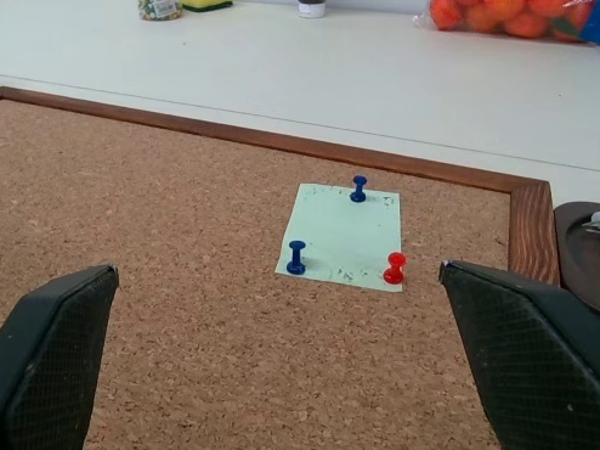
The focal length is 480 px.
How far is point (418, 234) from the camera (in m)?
0.218
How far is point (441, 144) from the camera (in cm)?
32.2
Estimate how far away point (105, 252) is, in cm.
21.1
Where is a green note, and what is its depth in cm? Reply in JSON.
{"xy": [340, 236], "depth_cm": 21.7}
